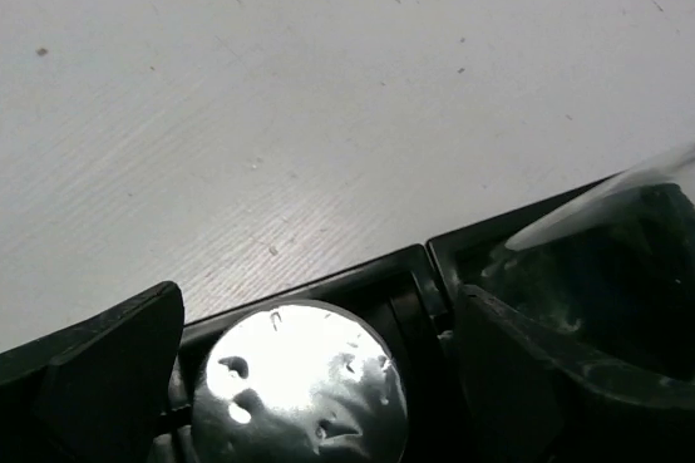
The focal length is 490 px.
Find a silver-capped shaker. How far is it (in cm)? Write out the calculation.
Pixel: (301, 410)
Endpoints: (191, 425), (407, 409)
Size in the image = √((407 − 191)² + (425 − 409)²) = 217 px
True size ≈ 5.5 cm
Distance from the camera = focal length × true size / size in the image = 490 × 5.5 / 217 = 12.4 cm
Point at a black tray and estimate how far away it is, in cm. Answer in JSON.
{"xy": [385, 275], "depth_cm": 20.8}
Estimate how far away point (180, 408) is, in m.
0.194
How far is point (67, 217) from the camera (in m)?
0.289
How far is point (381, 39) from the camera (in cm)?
31.7
